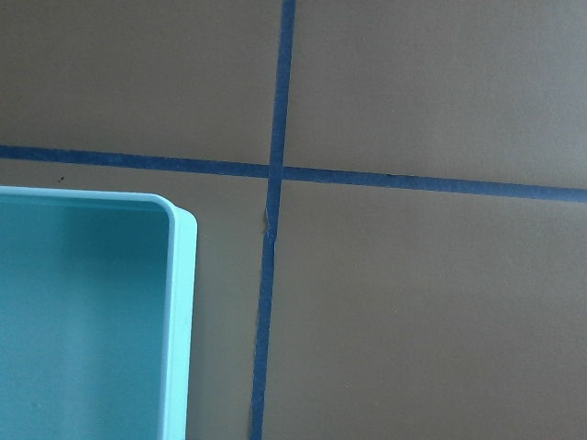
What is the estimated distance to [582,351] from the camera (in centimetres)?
33.9

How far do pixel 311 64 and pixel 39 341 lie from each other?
0.292 metres

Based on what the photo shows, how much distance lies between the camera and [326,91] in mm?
327

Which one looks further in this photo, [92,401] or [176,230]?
[92,401]

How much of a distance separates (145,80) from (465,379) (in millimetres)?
343

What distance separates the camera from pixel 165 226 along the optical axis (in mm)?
319

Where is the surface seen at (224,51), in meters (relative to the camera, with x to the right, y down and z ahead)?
(-0.053, -0.127, 0.323)

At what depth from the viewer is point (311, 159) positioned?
32.8 centimetres

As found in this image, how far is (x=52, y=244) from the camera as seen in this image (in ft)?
1.034

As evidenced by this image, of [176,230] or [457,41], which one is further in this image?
[457,41]

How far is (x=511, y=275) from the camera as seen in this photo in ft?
1.101

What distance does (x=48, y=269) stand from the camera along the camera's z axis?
0.315 metres

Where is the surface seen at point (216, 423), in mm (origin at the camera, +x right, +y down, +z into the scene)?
(-60, 160, 330)

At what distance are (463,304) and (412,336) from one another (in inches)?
1.89

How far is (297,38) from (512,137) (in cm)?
18.5

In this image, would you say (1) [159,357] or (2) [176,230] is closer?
(2) [176,230]

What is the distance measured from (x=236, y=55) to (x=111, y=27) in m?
0.096

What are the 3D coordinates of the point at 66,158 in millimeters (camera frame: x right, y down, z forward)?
(-173, -46, 321)

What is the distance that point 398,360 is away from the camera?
13.16 inches

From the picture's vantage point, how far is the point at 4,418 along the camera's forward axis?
1.028ft
